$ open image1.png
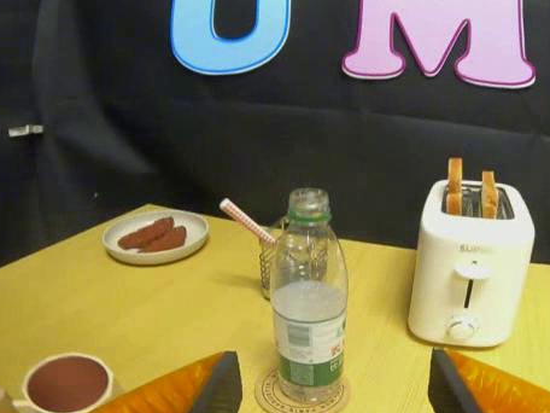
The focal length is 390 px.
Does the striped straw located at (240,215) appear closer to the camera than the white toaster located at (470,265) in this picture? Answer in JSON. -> {"answer": false}
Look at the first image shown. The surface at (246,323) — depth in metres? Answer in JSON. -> {"answer_m": 0.464}
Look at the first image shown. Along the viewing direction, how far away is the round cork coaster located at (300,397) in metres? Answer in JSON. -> {"answer_m": 0.292}
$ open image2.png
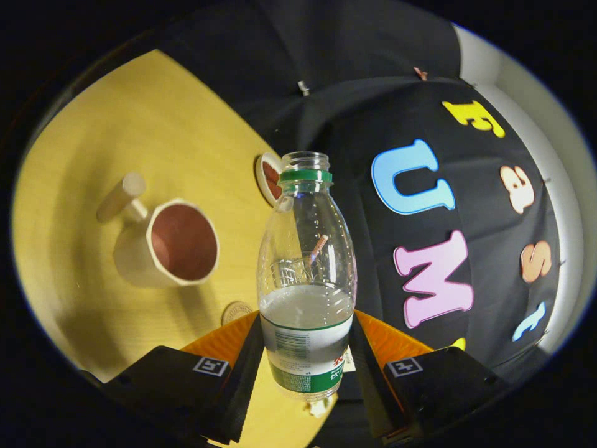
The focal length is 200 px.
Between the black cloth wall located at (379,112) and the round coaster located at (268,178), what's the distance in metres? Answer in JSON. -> {"answer_m": 0.688}
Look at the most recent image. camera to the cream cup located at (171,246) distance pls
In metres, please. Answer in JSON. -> {"answer_m": 0.203}
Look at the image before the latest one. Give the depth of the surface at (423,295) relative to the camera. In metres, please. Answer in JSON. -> {"answer_m": 0.378}
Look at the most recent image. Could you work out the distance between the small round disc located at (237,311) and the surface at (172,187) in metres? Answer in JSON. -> {"answer_m": 0.249}
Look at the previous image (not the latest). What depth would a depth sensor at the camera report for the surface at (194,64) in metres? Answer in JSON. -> {"answer_m": 0.808}
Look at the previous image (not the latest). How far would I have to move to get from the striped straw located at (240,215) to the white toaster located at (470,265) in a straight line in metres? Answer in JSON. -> {"answer_m": 0.254}
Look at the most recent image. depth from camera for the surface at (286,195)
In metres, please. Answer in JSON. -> {"answer_m": 0.110}
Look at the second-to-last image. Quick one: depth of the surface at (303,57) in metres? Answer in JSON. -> {"answer_m": 0.693}
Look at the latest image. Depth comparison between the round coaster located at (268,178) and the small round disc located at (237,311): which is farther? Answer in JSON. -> {"answer": "round coaster"}
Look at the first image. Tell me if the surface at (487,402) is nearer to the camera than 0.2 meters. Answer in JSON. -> {"answer": true}
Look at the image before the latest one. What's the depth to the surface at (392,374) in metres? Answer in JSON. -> {"answer_m": 0.328}
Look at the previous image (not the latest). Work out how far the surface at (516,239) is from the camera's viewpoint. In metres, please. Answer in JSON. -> {"answer_m": 0.318}
